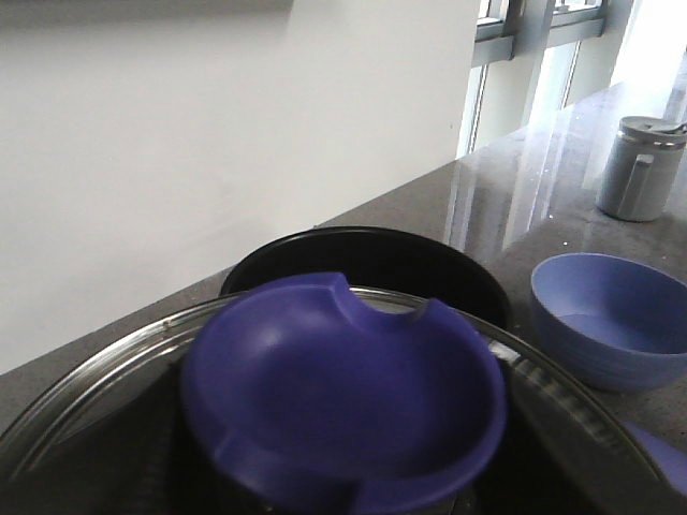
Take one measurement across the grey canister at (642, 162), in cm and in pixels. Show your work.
Real size ≈ 14.4 cm
Endpoints: (625, 219), (657, 118)
Apparent size = sqrt((657 - 625)^2 + (219 - 118)^2) = 106 px
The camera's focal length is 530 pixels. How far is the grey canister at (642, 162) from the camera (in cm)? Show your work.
Depth = focal length * real size / apparent size = 530 * 14.4 / 106 = 72.0 cm
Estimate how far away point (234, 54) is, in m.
0.482
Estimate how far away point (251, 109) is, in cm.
52.0
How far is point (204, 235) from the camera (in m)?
0.536
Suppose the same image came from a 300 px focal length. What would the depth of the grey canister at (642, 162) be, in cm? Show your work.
Depth = focal length * real size / apparent size = 300 * 14.4 / 106 = 40.8 cm
